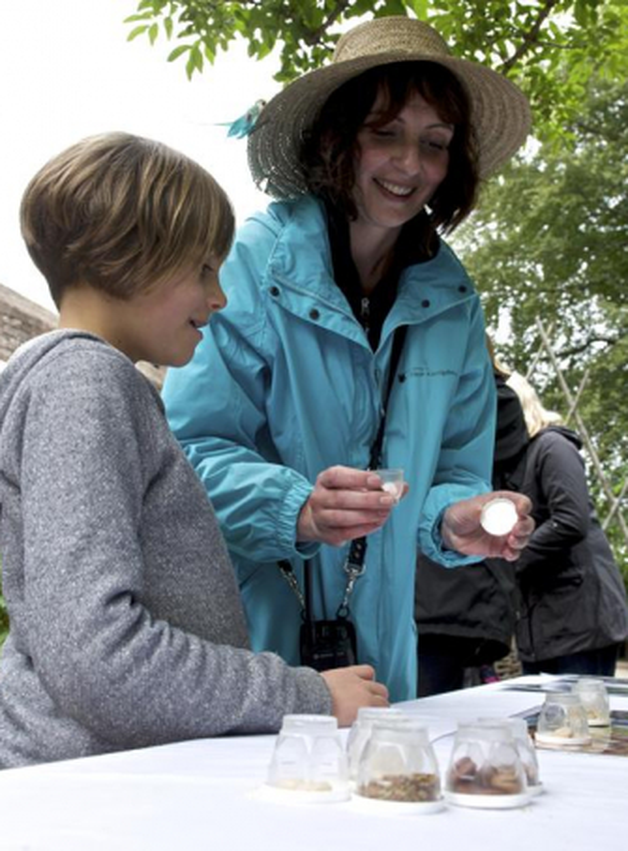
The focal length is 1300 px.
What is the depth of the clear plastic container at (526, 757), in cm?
119.6
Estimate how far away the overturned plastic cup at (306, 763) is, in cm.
112.8
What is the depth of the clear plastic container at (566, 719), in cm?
165.3
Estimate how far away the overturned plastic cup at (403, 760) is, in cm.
110.7
